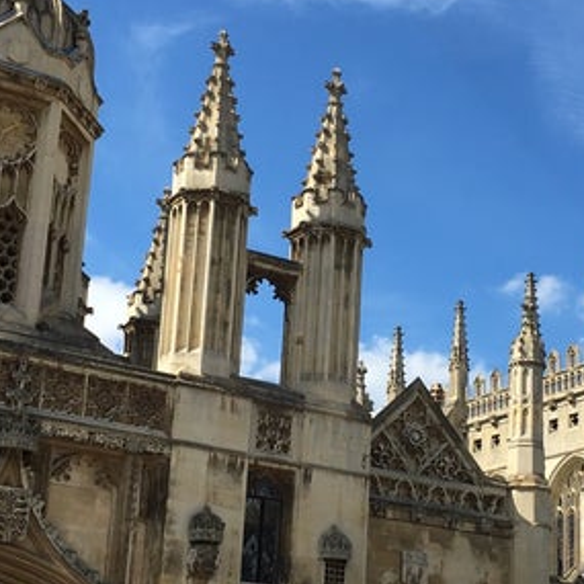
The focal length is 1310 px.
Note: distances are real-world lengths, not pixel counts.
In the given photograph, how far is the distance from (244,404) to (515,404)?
20.3 ft

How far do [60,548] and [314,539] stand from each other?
3.85 m

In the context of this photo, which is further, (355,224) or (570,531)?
(570,531)

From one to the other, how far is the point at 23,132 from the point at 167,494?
611 cm

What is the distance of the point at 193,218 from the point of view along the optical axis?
19597mm

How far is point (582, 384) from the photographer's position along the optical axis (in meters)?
51.3

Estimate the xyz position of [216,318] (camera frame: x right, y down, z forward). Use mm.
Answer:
(-1093, 391, 19057)

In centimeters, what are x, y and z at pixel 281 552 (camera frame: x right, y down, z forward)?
(-15, 374, 1866)

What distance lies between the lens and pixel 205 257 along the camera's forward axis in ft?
63.5

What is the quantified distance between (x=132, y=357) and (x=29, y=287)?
485cm

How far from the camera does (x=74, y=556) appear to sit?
16.9 metres

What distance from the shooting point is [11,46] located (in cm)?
1981

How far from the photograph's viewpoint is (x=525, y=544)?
21135 millimetres

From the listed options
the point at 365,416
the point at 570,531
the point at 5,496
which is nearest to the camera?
the point at 5,496

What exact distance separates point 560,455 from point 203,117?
34.4m

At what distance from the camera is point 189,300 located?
19125 mm

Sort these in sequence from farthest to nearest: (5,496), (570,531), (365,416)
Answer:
(570,531) > (365,416) > (5,496)

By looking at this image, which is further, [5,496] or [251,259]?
[251,259]

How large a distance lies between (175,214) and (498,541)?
7.45m

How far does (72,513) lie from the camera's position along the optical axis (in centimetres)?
1727

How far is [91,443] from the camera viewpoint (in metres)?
17.4

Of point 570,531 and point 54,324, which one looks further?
point 570,531

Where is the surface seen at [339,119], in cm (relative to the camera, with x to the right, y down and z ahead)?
(78, -282, 2169)
